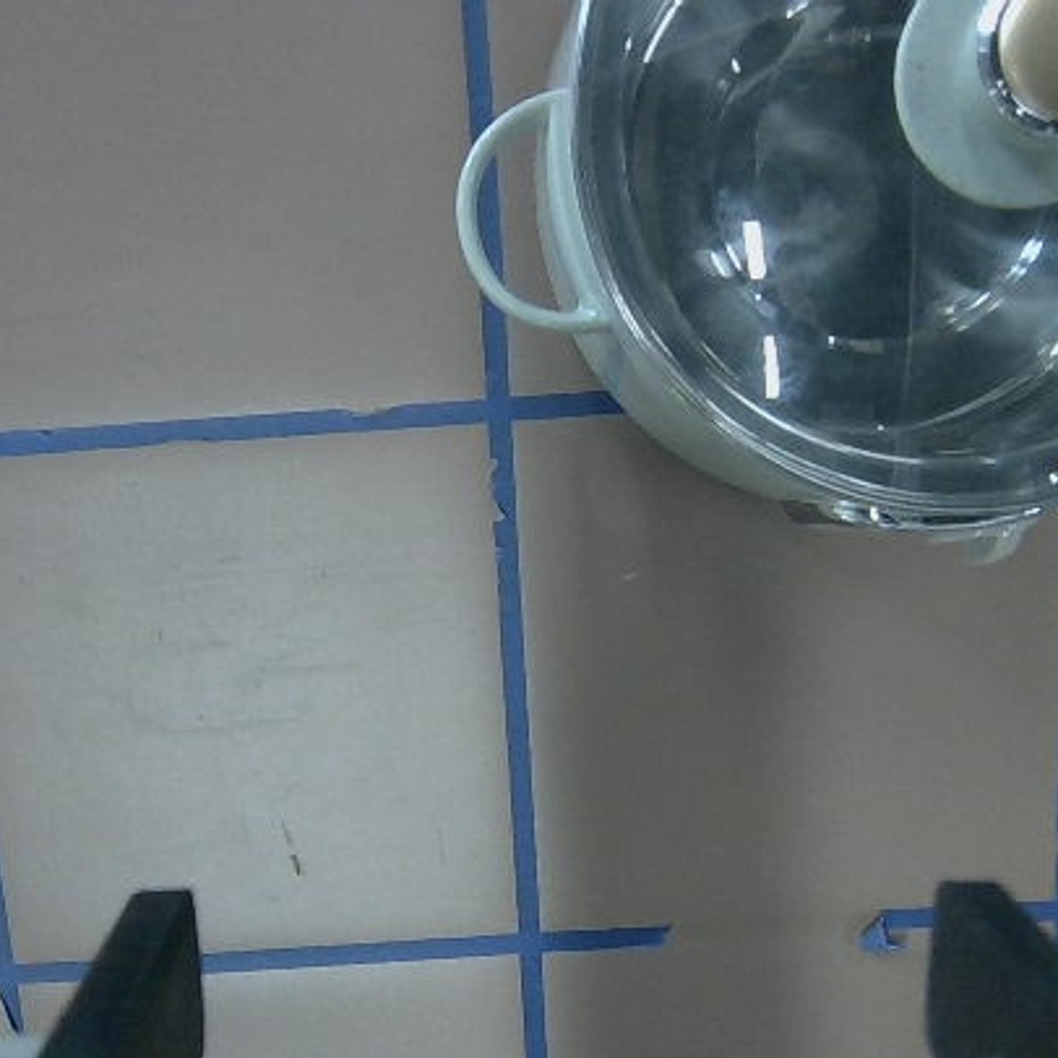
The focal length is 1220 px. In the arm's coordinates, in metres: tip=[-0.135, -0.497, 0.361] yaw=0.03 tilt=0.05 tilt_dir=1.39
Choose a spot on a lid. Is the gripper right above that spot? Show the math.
Lid: at (960, 267)
Spot straight below the gripper: (513, 577)
Offset right in the picture ≈ 0.158 m
Offset up in the picture ≈ 0.116 m
Picture right, in the arm's axes = (cos(yaw), sin(yaw)) = (cos(0.03), sin(0.03)) = (1.000, 0.030)
Picture up, in the arm's axes = (-sin(yaw), cos(yaw)) = (-0.030, 1.000)
Move = offset right × picture right + offset up × picture up = 0.158 × (1.000, 0.030) + 0.116 × (-0.030, 1.000) = (0.155, 0.121) m
New position = tip + move = (-0.135, -0.497) + (0.155, 0.121) = (0.020, -0.376) m
Length of the move = √(0.155² + 0.121²) = 0.197 m
Lined up (within 0.02 m)? 0.197 ≥ 0.02, so no
